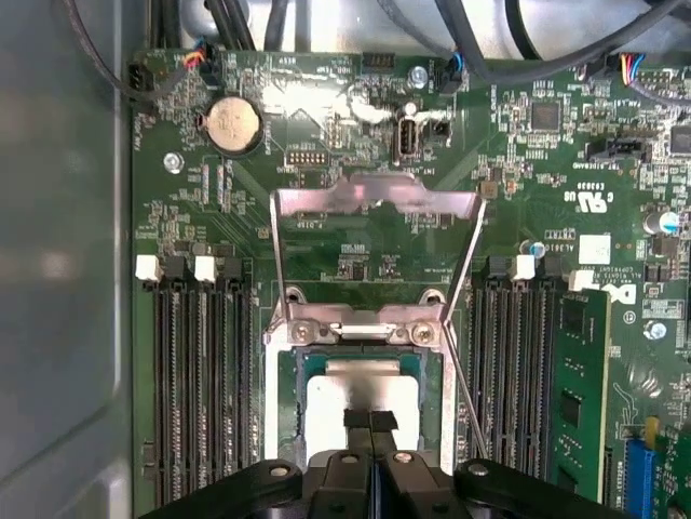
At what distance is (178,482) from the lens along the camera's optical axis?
6.67 inches

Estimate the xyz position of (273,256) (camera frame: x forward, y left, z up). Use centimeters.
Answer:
(16.9, 2.8, 0.3)

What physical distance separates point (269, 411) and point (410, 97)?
0.137 metres

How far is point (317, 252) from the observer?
0.556 feet

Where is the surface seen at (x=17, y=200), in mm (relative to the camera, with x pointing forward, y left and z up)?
(108, 84, 16)

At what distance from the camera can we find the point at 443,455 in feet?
0.569

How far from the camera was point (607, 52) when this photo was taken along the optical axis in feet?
0.531

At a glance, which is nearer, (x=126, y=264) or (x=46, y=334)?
(x=46, y=334)

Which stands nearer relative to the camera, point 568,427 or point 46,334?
point 46,334

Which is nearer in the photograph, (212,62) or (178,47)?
(212,62)

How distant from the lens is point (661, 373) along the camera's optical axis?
0.578 feet

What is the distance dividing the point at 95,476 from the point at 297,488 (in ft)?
0.303

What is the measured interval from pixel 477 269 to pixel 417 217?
0.032 metres

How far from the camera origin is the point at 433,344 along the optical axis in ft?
0.554

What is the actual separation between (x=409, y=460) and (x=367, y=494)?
0.024m

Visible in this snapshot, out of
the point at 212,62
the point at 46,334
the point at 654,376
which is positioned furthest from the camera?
the point at 654,376

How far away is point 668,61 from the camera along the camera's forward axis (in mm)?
184

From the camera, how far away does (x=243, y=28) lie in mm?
176

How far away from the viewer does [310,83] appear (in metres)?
0.167

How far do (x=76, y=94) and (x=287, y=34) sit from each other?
0.089 meters

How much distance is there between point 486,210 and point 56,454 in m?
0.167

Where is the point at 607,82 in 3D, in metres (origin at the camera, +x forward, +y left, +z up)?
(0.171, -0.106, 0.074)

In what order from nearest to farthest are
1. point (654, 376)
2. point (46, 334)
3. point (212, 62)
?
point (46, 334) < point (212, 62) < point (654, 376)
